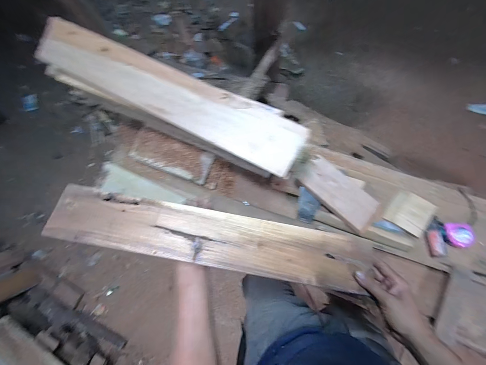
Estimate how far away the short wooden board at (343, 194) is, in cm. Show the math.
Edge pixels: (303, 164), (371, 221)
True size: about 26.1 cm
Size in pixels = sqrt((371 - 303)^2 + (221 - 164)^2) = 89 px
Focal length: about 220 px
Distance from the camera = focal length * true size / size in pixels = 220 * 26.1 / 89 = 64.5 cm
